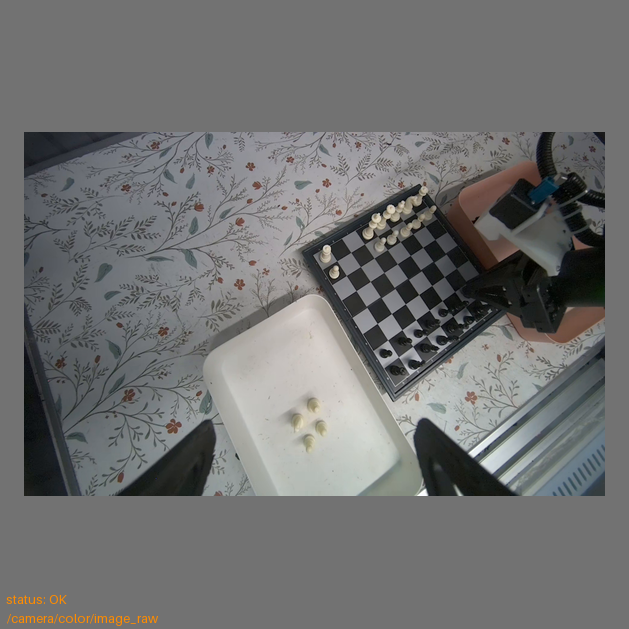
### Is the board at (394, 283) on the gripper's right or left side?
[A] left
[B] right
B

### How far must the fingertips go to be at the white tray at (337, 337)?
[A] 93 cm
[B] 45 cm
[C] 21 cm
C

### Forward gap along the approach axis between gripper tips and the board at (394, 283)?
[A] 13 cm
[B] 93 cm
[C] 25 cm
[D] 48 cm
C

